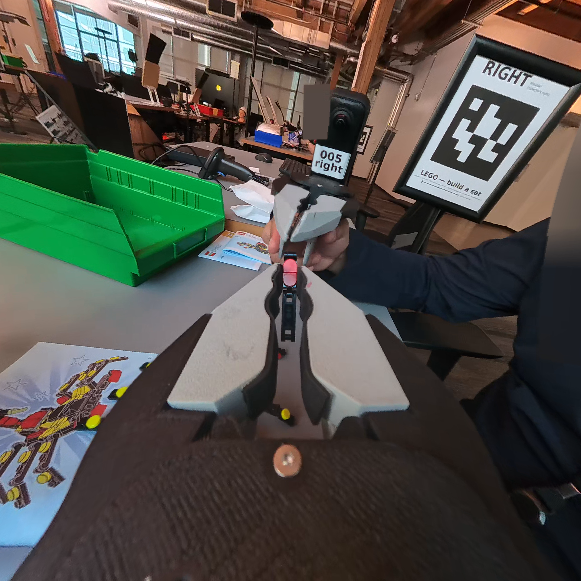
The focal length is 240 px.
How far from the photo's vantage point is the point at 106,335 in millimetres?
244

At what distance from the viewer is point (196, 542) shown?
0.131 ft

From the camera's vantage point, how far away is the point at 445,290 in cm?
37.8

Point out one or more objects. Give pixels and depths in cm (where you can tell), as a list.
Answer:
- grey table (94, 307): 27.1 cm
- green bin (109, 204)
- slim black lego assembly (288, 314): 13.8 cm

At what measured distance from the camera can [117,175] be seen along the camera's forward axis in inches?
17.94

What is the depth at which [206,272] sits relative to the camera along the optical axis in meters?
0.375

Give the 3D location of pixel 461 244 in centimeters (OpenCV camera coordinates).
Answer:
(279.0, -75.7, 397.4)

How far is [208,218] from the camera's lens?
0.444 metres

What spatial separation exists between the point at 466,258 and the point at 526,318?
11.1 cm

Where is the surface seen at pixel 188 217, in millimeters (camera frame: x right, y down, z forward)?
(-190, -137, 455)

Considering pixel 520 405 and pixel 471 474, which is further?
pixel 520 405

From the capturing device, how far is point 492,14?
3783mm

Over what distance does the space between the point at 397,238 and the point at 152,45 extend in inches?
125.86

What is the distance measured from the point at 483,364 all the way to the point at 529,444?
5.192 feet

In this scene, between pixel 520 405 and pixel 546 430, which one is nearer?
pixel 546 430

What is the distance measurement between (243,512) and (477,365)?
189.5cm

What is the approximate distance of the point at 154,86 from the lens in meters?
2.721

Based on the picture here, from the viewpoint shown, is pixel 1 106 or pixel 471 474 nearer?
pixel 471 474
